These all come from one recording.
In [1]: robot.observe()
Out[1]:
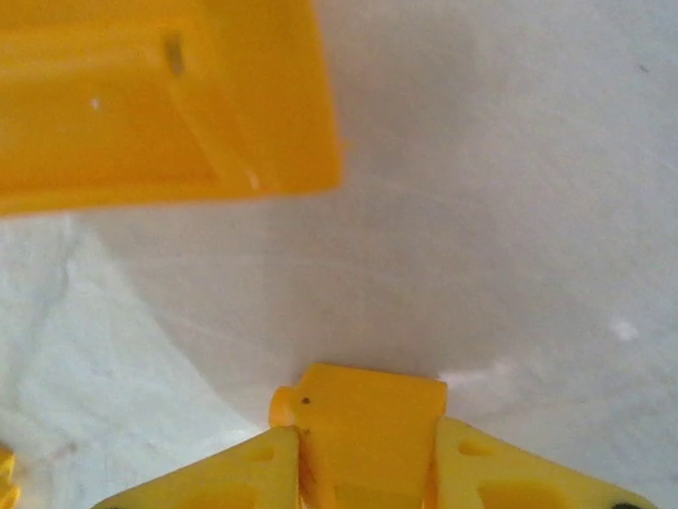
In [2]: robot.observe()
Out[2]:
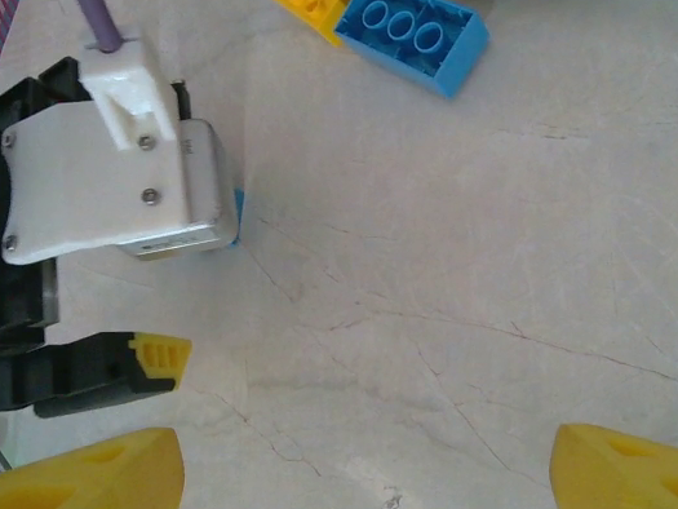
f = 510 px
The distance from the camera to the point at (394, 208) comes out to twenty-three centimetres.
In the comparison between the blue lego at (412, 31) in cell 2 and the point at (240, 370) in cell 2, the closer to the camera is the blue lego at (412, 31) in cell 2.
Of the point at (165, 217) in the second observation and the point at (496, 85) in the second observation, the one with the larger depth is the point at (496, 85) in the second observation.
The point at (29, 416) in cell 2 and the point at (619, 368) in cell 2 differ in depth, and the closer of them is the point at (619, 368) in cell 2.
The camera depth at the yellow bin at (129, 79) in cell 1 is nine centimetres.
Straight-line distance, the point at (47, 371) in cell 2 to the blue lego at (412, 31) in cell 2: twenty centimetres.
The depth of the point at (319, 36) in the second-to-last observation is nine centimetres.
